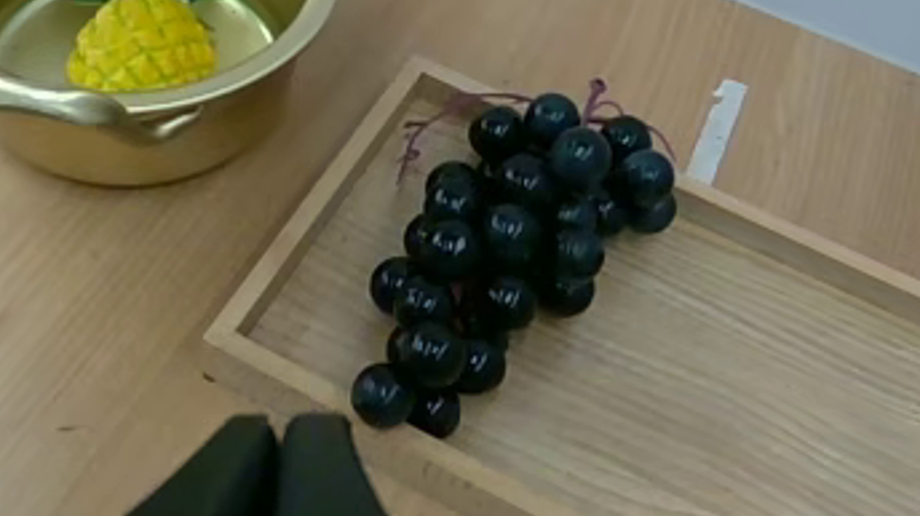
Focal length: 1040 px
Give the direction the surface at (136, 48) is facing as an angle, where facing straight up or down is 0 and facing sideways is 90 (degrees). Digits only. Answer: 14
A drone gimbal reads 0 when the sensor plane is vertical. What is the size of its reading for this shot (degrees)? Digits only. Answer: 55
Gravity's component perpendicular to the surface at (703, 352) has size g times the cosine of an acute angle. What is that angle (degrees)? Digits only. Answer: 1
